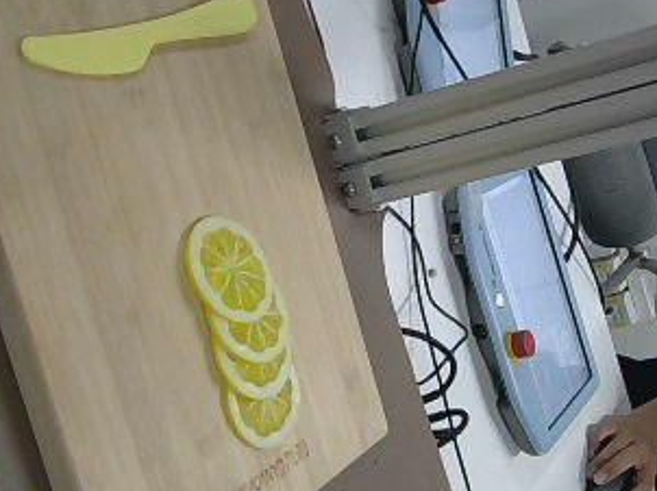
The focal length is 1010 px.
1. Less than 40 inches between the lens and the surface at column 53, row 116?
yes
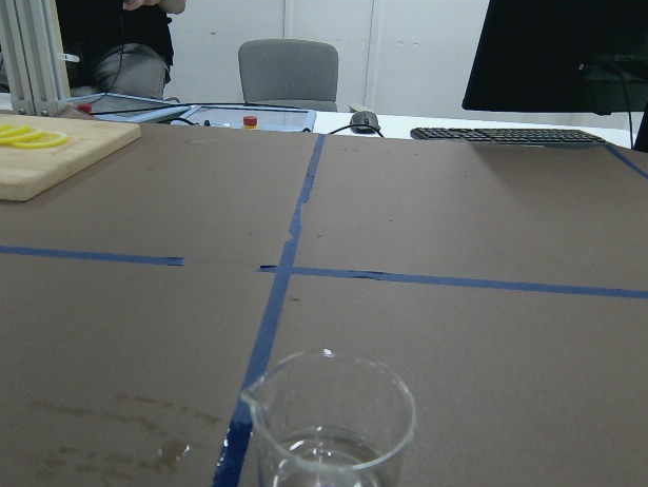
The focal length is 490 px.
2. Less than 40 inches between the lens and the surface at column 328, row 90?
no
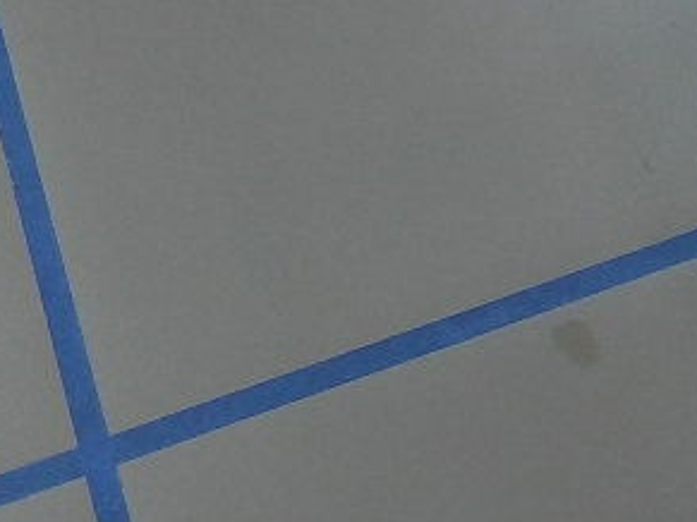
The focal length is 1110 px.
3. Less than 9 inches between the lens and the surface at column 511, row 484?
no
